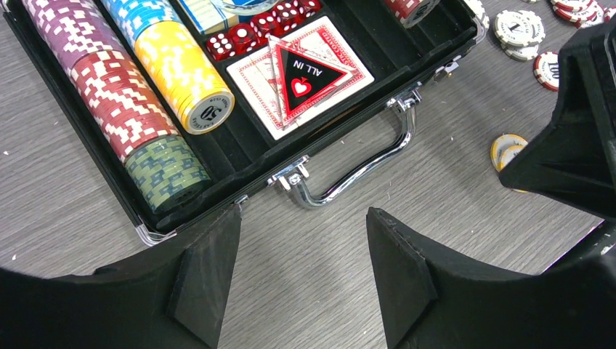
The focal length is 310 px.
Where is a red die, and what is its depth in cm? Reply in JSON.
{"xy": [219, 45], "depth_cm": 22.5}
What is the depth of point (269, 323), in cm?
21.3
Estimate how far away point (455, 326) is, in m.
0.062
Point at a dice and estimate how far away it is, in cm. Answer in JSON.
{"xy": [264, 23], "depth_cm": 23.4}
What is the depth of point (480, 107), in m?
0.274
